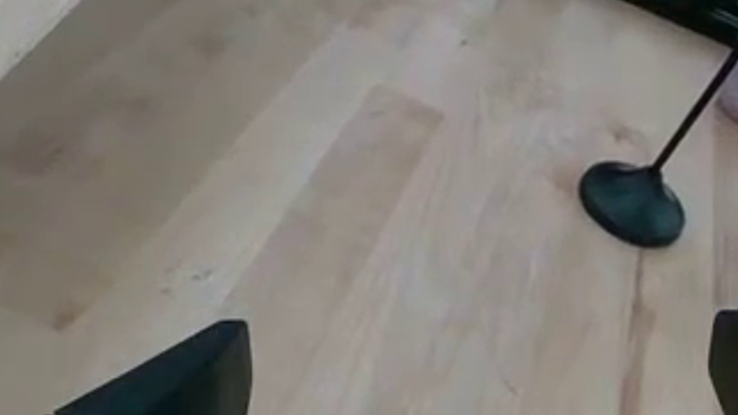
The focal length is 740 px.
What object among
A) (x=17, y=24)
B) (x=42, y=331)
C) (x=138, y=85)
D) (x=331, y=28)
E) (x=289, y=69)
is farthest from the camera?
(x=331, y=28)

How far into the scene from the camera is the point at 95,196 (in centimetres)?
36.1

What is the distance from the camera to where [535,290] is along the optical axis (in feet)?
1.27

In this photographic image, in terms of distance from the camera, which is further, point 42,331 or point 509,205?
point 509,205

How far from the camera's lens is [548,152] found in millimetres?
476

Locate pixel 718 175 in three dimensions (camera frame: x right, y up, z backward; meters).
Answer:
(0.245, 0.023, -0.507)

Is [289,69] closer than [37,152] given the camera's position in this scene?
No

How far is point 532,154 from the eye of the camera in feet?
1.54

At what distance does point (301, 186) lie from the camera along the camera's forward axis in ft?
1.31

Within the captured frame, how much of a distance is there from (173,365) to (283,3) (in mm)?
461

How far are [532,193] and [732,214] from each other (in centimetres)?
14.7

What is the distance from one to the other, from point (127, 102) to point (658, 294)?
31.3 centimetres

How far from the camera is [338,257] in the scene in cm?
37.0

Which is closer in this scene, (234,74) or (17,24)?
(17,24)

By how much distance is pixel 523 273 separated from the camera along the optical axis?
1.290ft

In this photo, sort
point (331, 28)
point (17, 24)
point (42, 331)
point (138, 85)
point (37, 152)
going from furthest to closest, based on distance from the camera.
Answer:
point (331, 28) → point (138, 85) → point (37, 152) → point (42, 331) → point (17, 24)

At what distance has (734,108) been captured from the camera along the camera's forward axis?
0.56 meters

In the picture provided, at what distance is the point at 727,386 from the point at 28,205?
323mm

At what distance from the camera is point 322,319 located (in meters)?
0.34

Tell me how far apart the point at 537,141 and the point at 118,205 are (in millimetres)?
263

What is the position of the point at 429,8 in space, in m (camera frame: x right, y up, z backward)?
(0.047, 0.153, -0.567)

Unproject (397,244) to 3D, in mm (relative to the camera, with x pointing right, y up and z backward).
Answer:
(15, -19, -386)

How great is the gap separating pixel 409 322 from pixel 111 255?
0.457 feet
